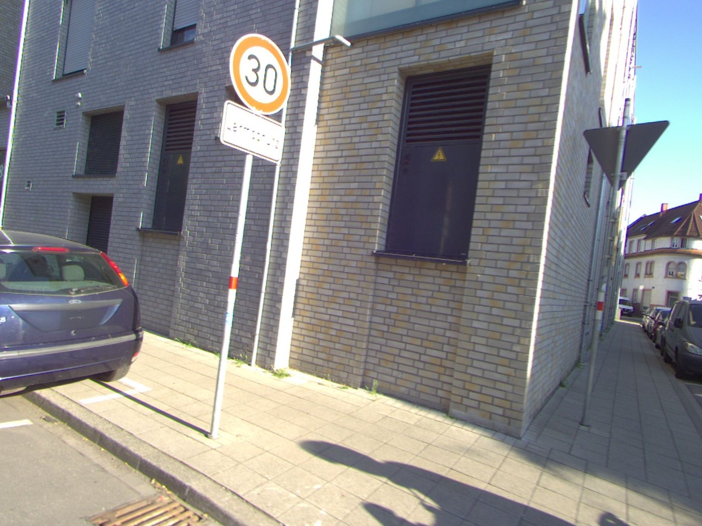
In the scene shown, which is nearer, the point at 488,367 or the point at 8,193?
the point at 488,367

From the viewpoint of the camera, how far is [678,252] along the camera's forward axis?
172ft

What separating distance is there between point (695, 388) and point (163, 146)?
11766mm

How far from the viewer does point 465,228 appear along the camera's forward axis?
5049mm

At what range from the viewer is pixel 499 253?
4637mm

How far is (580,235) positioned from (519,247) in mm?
3498

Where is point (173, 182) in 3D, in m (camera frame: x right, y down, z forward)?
(-3.10, -1.35, 7.46)

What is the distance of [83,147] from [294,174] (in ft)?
19.4

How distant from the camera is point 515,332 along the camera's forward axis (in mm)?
4505

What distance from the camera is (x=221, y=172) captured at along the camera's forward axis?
21.3 feet

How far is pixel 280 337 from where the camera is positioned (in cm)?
572

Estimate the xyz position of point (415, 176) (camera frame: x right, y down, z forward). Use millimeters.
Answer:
(793, -1026, 5453)

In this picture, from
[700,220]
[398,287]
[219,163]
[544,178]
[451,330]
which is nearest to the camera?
[544,178]

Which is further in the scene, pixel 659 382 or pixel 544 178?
pixel 659 382

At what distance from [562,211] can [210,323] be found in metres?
4.94

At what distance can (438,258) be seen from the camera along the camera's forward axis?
16.9 feet

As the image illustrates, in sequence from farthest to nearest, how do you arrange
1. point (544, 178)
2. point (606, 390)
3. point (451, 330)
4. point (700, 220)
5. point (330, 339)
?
1. point (700, 220)
2. point (606, 390)
3. point (330, 339)
4. point (451, 330)
5. point (544, 178)

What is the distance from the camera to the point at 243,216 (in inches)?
244

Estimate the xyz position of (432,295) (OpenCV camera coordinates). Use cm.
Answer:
(95, 37, 509)

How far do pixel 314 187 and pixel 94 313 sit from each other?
10.4 feet

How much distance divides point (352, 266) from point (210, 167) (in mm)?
2866

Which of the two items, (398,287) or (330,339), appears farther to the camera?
(330,339)

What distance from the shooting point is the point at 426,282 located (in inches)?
202
